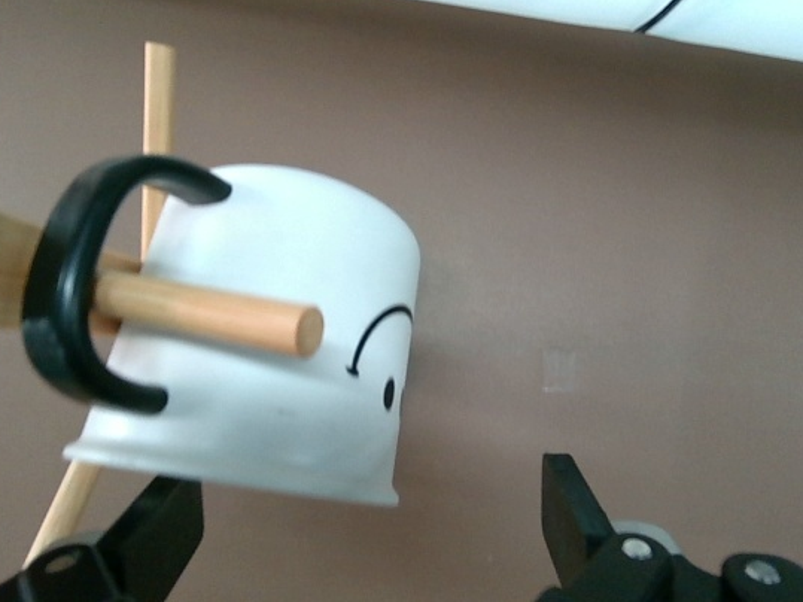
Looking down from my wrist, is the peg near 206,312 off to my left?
Yep
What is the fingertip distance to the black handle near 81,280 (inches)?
Distance is 3.7 in.
